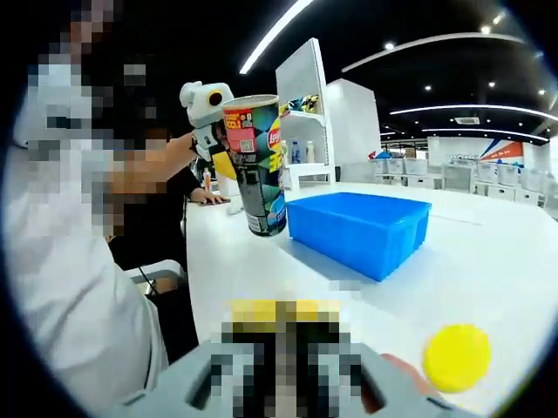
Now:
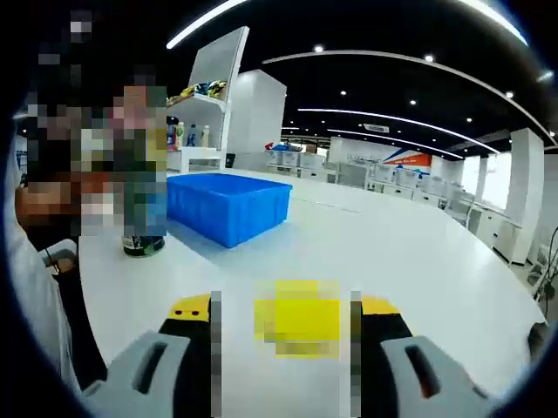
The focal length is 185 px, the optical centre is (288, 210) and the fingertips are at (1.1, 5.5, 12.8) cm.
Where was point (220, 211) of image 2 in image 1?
[370, 241]
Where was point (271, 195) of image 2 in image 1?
[417, 218]
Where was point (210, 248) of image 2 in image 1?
[354, 281]
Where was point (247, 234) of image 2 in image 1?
[395, 264]
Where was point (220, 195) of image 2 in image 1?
[370, 224]
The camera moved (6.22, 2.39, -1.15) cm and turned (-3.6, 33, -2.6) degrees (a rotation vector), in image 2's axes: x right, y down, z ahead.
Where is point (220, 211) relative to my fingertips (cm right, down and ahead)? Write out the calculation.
In image 1: (370, 241)
Lens distortion: too large to triangulate
Depth ≈ 22.7 cm
Right of the camera ≈ -8.8 cm
Down from the camera ≈ 0.1 cm
Offset = (right, down, depth) - fingertips = (-8.8, 0.1, 22.7) - (1.1, 5.5, 12.8) = (-9.9, -5.4, 9.9) cm
Is that point where the fingertips would close? no
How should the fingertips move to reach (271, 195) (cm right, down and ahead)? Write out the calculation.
In image 1: (417, 218)
Lens distortion: too large to triangulate
Depth ≈ 28.9 cm
Right of the camera = (x - centre x) · depth / focal length = (271 - 288) · 28.9 / 185 = -2.7 cm
Down from the camera = (y - centre y) · depth / focal length = (195 - 210) · 28.9 / 185 = -2.3 cm
Offset = (right, down, depth) - fingertips = (-2.7, -2.3, 28.9) - (1.1, 5.5, 12.8) = (-3.8, -7.8, 16.1) cm
Is that point where the fingertips would close? no
